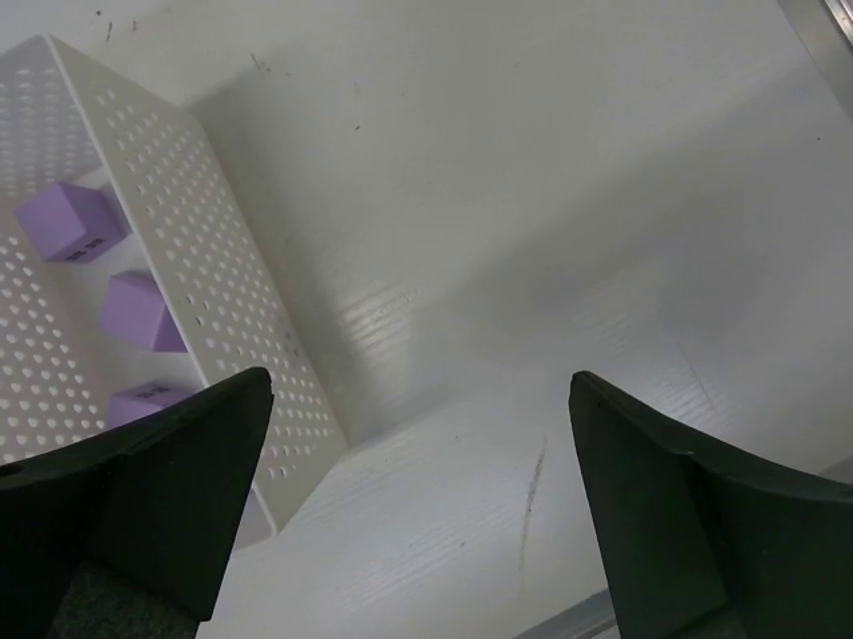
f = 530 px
Suppose the picture were reflected as in a mirror. Where would the small lilac cube seen at (69, 220) sit relative to the gripper, left or right?
=> right
If the image gets a direction arrow showing which way the small lilac cube seen at (69, 220) must move to reach the gripper, does it point right or left?
=> right
If you stood in front of the camera looking at it, would the white perforated tray seen at (223, 309) be on your right?
=> yes
If this photo were rotated 90 degrees counterclockwise, would the white perforated tray seen at (223, 309) end up nearer the top or bottom?
=> bottom
